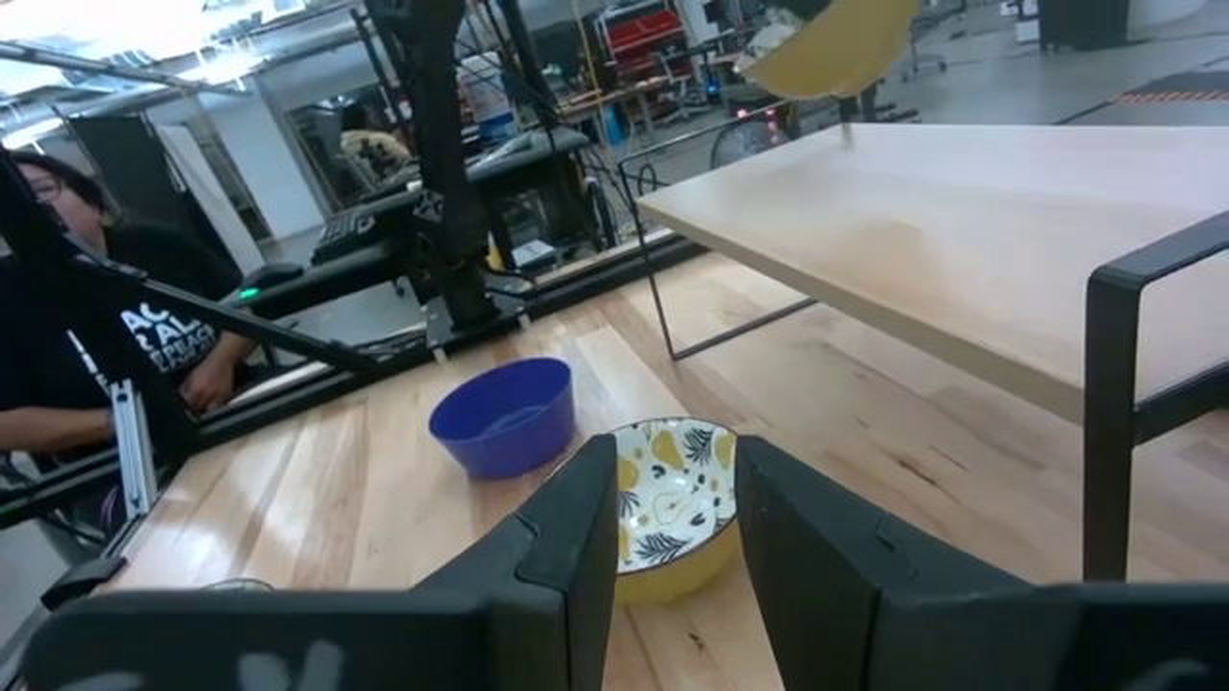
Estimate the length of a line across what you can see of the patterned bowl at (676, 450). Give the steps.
Physical span ~ 9.8 cm
Edge pixels: (675, 419), (677, 595)
Apparent span = sqrt((677 - 675)**2 + (595 - 419)**2) = 176 px
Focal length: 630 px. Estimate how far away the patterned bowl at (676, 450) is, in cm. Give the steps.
Distance = focal length * physical span / apparent span = 630 * 9.8 / 176 = 35.1 cm
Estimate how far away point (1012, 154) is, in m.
0.318
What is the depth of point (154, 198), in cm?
316.9
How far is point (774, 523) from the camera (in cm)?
8.5
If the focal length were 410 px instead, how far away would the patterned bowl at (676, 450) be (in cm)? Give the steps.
Distance = focal length * physical span / apparent span = 410 * 9.8 / 176 = 22.8 cm
